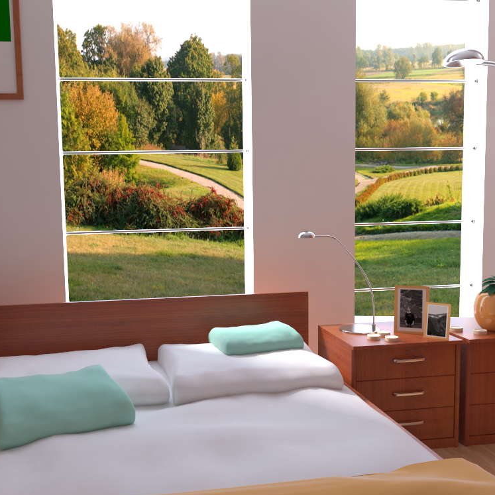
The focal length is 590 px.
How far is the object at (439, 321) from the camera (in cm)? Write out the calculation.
Edges: (437, 303), (437, 338)
Physical size: about 13.5 cm
Size in pixels = 338 - 303 = 35 px
Distance from the camera = focal length * physical size / size in pixels = 590 * 13.5 / 35 = 227.6 cm
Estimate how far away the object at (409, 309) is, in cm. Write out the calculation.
Edges: (412, 286), (412, 333)
Physical size: about 19.1 cm
Size in pixels = 333 - 286 = 47 px
Distance from the camera = focal length * physical size / size in pixels = 590 * 19.1 / 47 = 239.8 cm
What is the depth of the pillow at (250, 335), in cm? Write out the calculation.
Edges: (210, 343), (299, 333)
Physical size: about 35.6 cm
Size in pixels = sqrt((299 - 210)^2 + (343 - 333)^2) = 90 px
Distance from the camera = focal length * physical size / size in pixels = 590 * 35.6 / 90 = 233.4 cm
